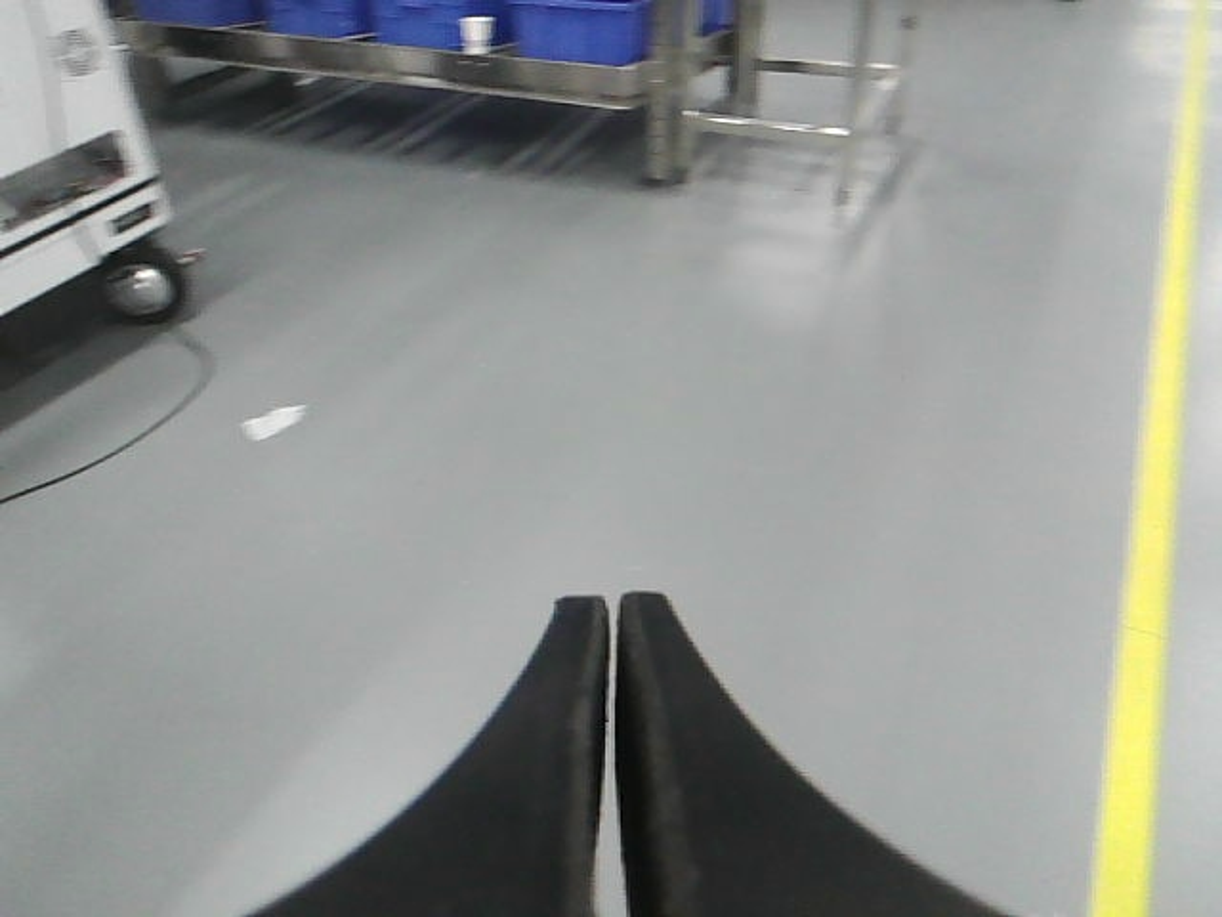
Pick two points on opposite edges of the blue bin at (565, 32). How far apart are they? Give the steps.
Physical size ~ 35.9 cm
Edges: (516, 32), (648, 32)
Apparent size = 648 - 516 = 132 px
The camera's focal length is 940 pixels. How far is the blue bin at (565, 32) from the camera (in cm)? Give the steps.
Distance = focal length * physical size / apparent size = 940 * 35.9 / 132 = 255.7 cm
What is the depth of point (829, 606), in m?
1.44
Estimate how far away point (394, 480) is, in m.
1.73
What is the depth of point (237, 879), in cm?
113.9
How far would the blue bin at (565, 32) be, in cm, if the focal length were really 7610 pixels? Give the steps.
Distance = focal length * physical size / apparent size = 7610 * 35.9 / 132 = 2069.7 cm
